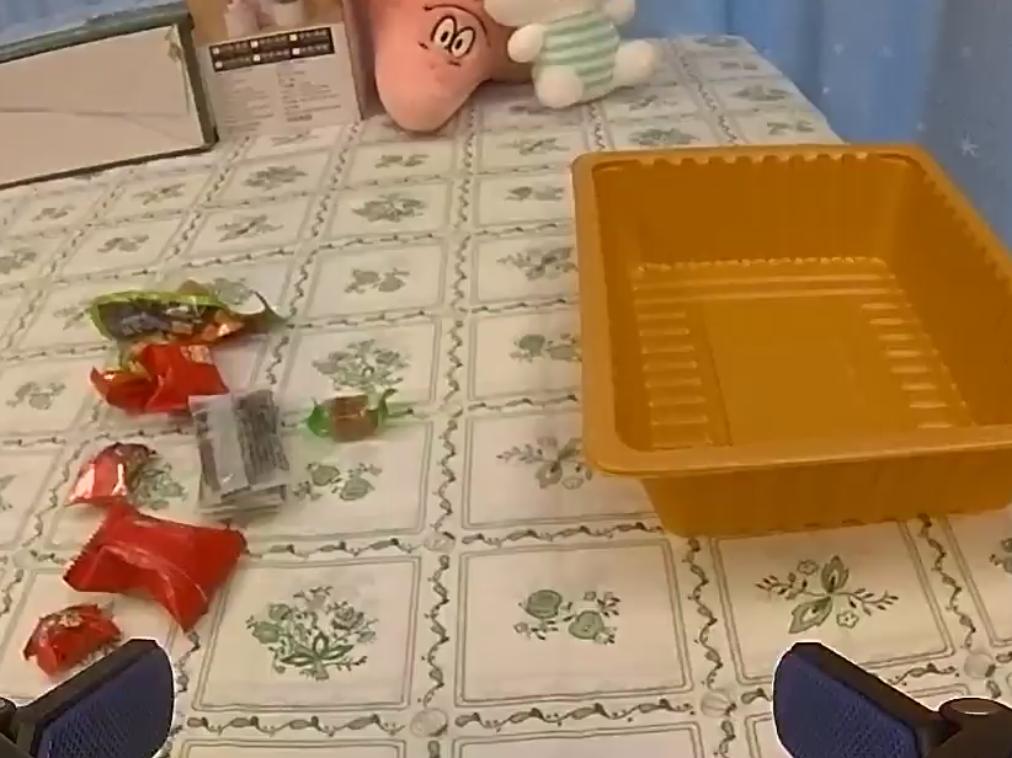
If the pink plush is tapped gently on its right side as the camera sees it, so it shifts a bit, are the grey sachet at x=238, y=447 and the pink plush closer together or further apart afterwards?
Closer together.
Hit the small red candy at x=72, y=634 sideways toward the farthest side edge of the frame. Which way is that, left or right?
Right.
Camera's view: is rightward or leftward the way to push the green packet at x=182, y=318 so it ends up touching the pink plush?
Rightward.
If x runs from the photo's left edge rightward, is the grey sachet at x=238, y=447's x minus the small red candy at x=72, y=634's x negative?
No.
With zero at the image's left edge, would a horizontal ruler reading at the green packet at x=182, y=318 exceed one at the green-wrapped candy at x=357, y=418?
No.
